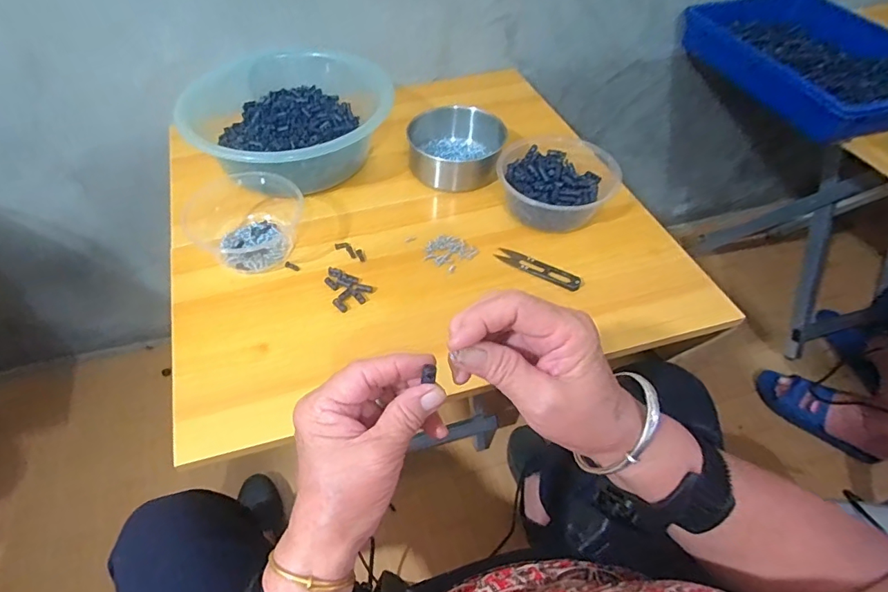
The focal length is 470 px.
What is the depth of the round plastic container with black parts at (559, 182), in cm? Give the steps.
Opposite edges: (497, 176), (621, 176)
Real size ≈ 15.5 cm
Size in pixels = 621 - 497 = 124 px
Depth = focal length · real size / size in pixels = 470 · 15.5 / 124 = 58.8 cm
